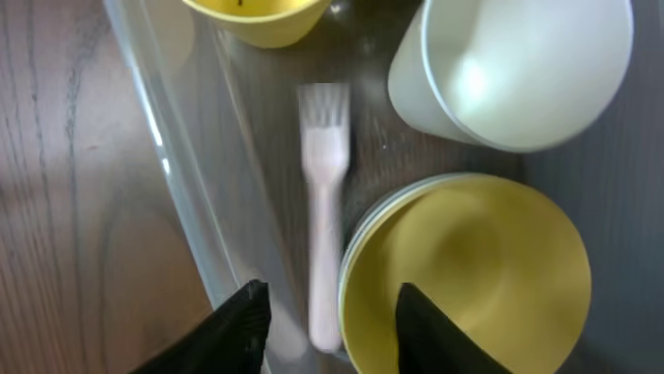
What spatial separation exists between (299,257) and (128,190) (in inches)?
4.34

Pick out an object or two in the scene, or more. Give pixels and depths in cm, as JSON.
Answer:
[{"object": "yellow bowl", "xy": [466, 281], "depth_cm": 20.2}, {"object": "pale fork", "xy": [325, 208], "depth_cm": 20.5}]

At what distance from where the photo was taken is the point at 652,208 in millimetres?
230

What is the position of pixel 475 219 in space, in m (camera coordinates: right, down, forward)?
(0.085, 0.020, 0.194)

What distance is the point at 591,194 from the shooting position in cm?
22.5

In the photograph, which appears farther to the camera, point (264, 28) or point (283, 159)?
point (283, 159)

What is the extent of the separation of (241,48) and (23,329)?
217mm

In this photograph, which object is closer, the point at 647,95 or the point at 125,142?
the point at 125,142

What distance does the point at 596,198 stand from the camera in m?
0.23

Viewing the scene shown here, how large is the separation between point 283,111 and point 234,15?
0.192ft

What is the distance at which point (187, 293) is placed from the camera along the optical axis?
211 mm

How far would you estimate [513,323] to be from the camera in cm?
18.5

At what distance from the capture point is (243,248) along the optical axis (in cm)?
21.0

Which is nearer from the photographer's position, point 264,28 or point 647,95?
point 264,28

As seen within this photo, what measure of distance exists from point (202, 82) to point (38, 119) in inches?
3.71

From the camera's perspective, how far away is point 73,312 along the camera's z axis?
0.21 metres

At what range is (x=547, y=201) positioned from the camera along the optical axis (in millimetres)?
156

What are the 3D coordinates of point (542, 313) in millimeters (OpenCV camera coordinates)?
(112, 67, 175)
